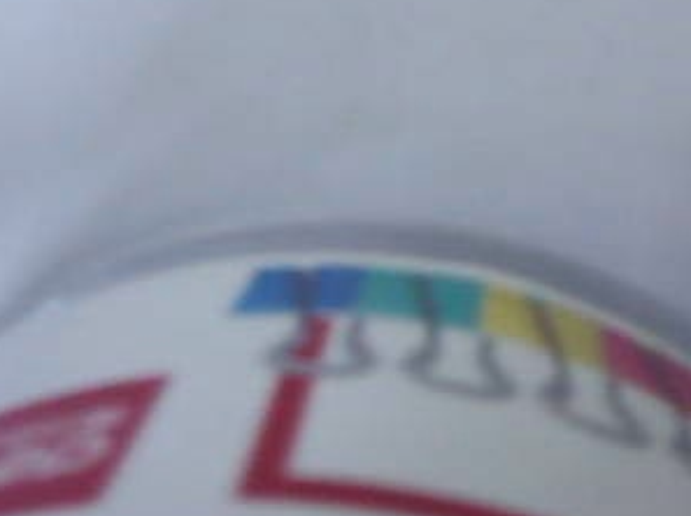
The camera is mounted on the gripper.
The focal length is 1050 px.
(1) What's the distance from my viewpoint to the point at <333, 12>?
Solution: 8.3 cm
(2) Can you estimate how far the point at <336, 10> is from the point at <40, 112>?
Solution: 2.7 cm
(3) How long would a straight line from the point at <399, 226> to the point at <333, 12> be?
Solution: 1.9 cm
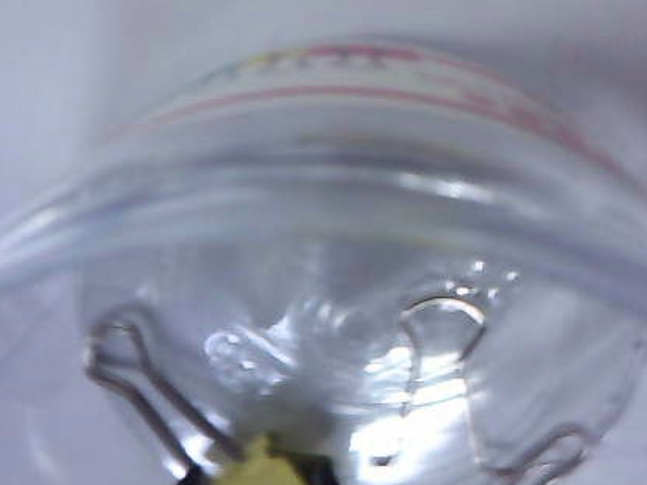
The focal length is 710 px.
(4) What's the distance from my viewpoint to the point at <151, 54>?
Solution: 10.8 cm
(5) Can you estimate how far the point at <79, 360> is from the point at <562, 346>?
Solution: 8.6 cm
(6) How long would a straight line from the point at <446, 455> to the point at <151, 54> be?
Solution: 8.9 cm
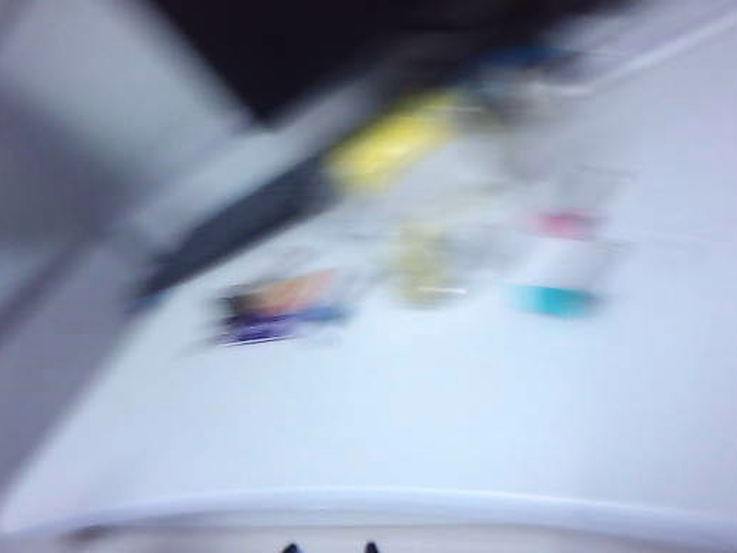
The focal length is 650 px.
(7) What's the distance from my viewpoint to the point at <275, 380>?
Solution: 42.5 cm
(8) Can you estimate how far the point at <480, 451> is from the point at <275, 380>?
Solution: 20.0 cm
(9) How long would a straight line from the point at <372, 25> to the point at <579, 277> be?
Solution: 31.7 cm
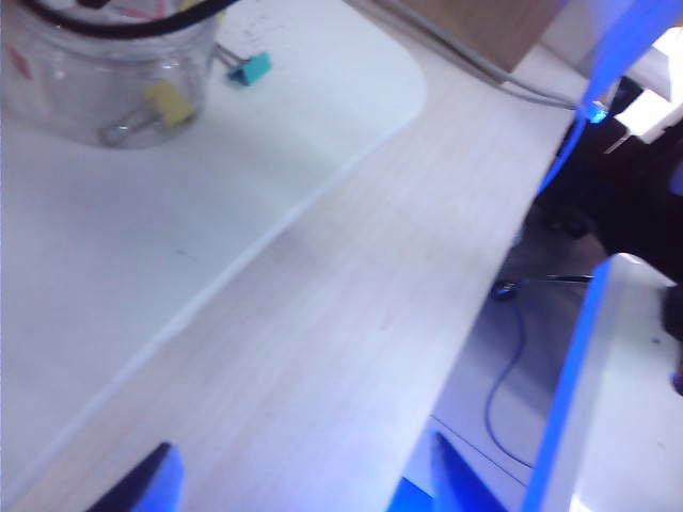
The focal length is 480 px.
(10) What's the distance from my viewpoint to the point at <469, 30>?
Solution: 49.8 cm
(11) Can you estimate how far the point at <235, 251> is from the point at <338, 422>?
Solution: 12.4 cm
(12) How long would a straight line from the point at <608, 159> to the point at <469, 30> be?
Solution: 115.3 cm
